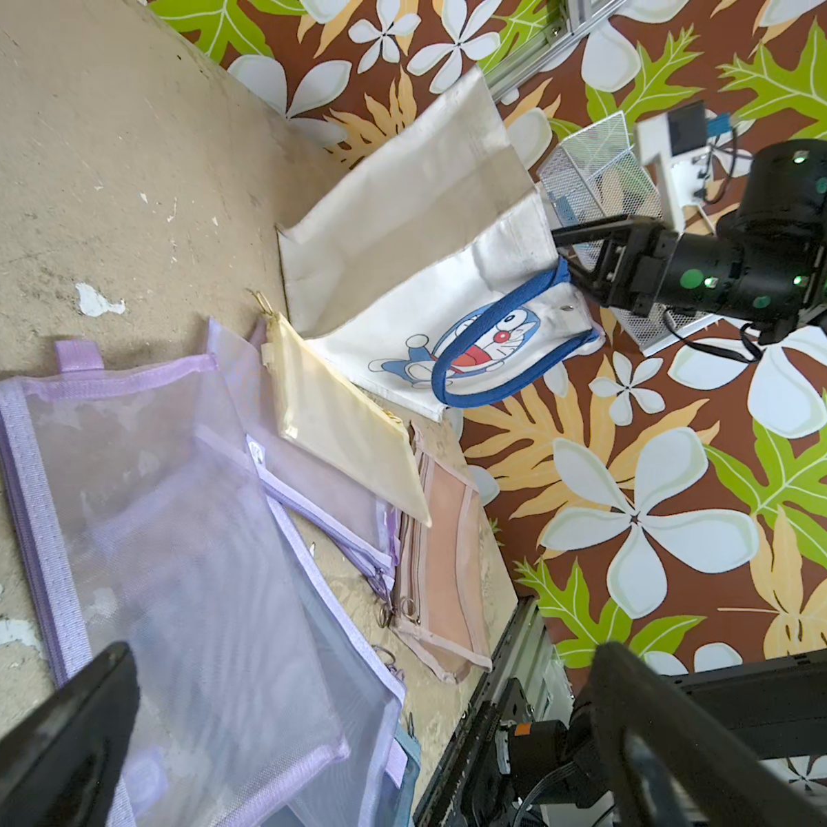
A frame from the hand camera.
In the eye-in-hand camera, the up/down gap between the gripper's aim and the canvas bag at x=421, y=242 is 0.027 meters up.
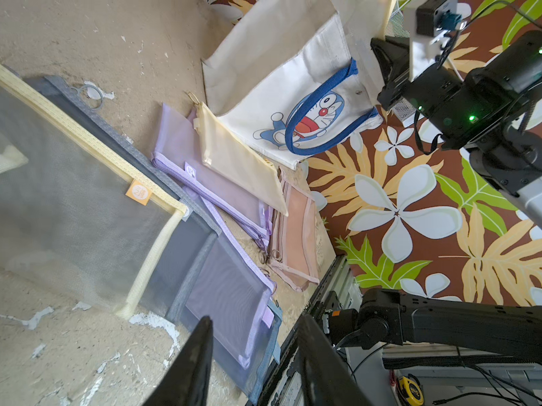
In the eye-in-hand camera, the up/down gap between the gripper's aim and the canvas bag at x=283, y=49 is 0.124 meters up.
